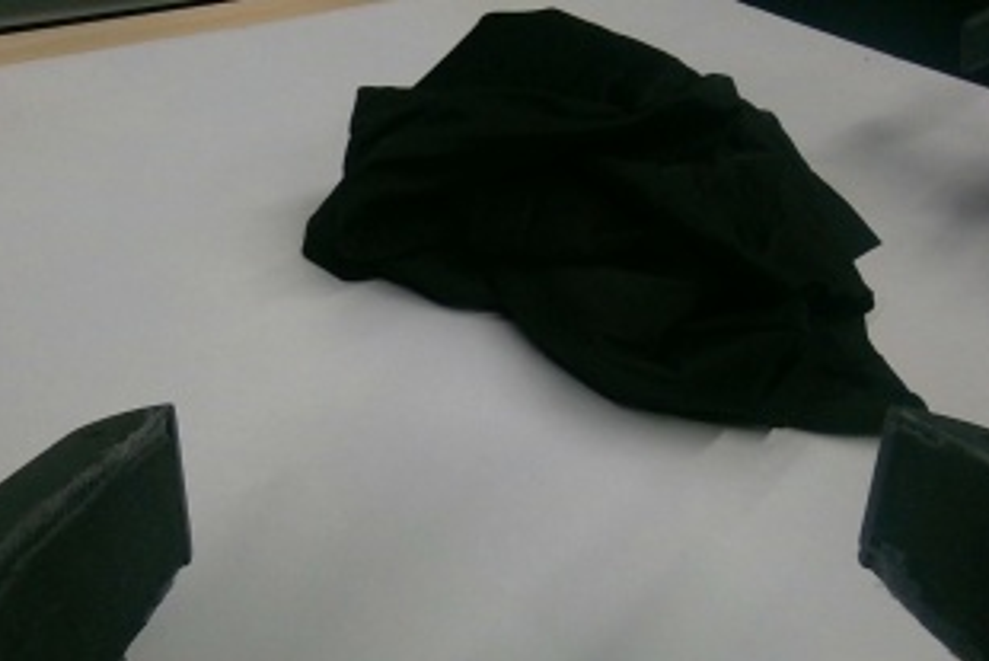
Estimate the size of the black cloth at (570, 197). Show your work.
Physical size ~ 17.5 cm
Edge pixels: (355, 110), (863, 317)
Size in the image = sqrt((863 - 355)**2 + (317 - 110)**2) = 549 px
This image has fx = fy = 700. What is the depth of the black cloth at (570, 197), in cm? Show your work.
Depth = focal length * physical size / size in the image = 700 * 17.5 / 549 = 22.3 cm
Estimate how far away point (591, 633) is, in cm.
16.1
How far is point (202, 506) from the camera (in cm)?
17.3
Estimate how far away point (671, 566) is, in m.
0.18
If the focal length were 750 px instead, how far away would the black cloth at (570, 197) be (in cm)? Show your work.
Depth = focal length * physical size / size in the image = 750 * 17.5 / 549 = 23.9 cm
